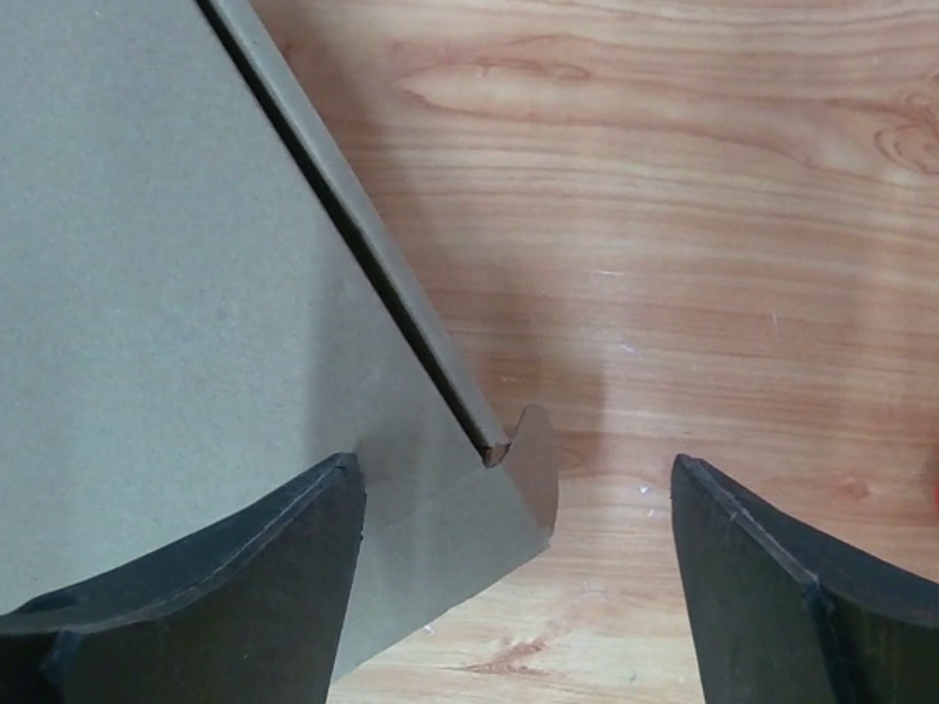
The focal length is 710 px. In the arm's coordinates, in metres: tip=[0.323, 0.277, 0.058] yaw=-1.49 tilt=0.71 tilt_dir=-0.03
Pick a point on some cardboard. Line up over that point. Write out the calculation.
Cardboard: at (134, 328)
Where the gripper would land: (489, 467)
Gap right in the image ~ -0.073 m
Gap up in the image ~ 0.032 m
Image right, in the arm's axes = (cos(yaw), sin(yaw)) = (cos(-1.49), sin(-1.49)) = (0.081, -0.997)
Image up, in the arm's axes = (-sin(yaw), cos(yaw)) = (0.997, 0.081)
Move = gap right * image right + gap up * image up = -0.073 * (0.081, -0.997) + 0.032 * (0.997, 0.081) = (0.026, 0.075) m
Goal = tip + move = (0.323, 0.277) + (0.026, 0.075) = (0.349, 0.352) m
Distance to move = sqrt(0.026**2 + 0.075**2) = 0.079 m
Lined up before the move (within 0.02 m)? 0.079 >= 0.02, so no
